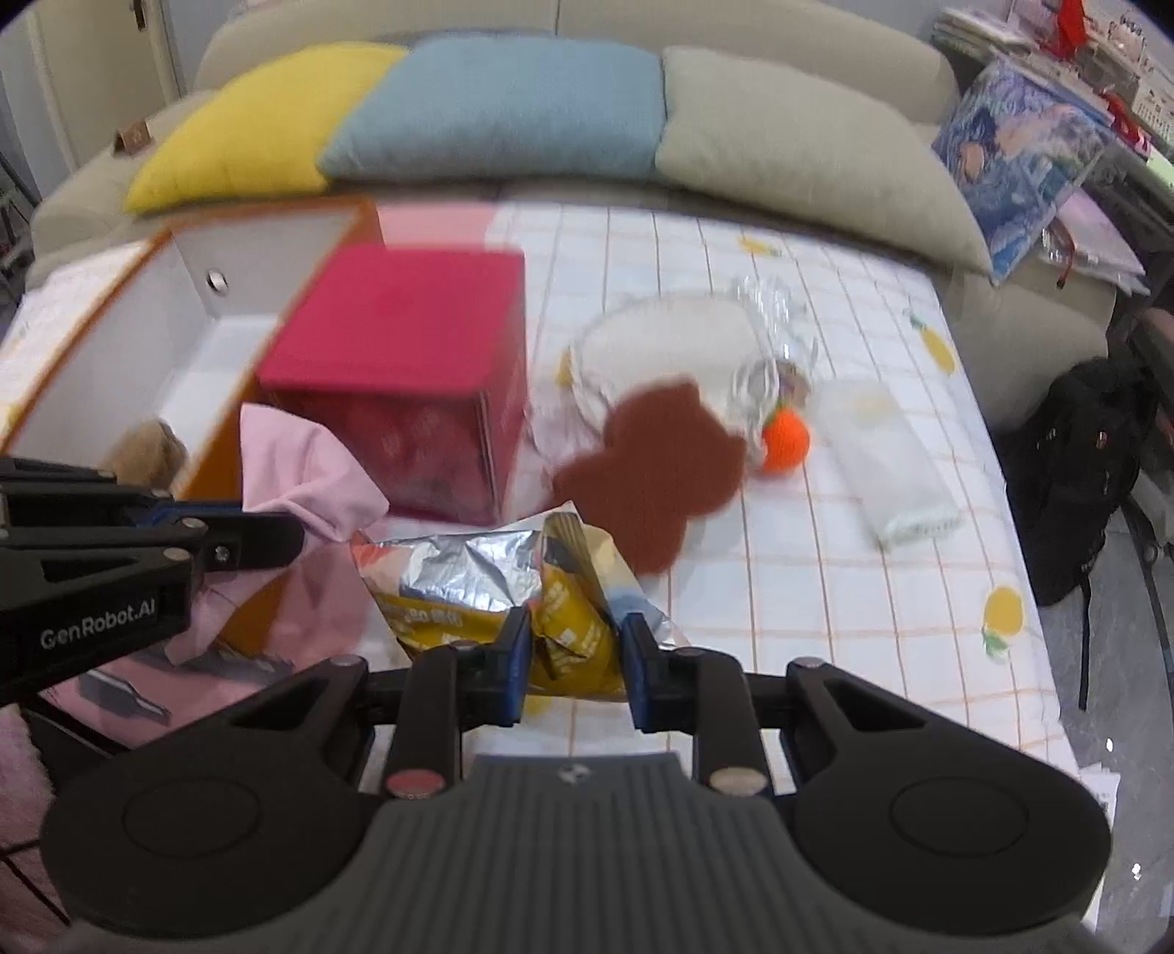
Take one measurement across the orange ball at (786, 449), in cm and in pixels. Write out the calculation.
True size ≈ 4.0 cm
Endpoints: (786, 409), (786, 472)
Size in the image = 472 - 409 = 63 px
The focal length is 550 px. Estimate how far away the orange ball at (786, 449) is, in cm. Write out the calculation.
Distance = focal length × true size / size in the image = 550 × 4.0 / 63 = 34.9 cm
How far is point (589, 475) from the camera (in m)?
0.27
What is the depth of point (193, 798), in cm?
4.4
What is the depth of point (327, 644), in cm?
27.7
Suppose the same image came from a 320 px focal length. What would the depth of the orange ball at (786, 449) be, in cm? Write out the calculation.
Distance = focal length × true size / size in the image = 320 × 4.0 / 63 = 20.3 cm
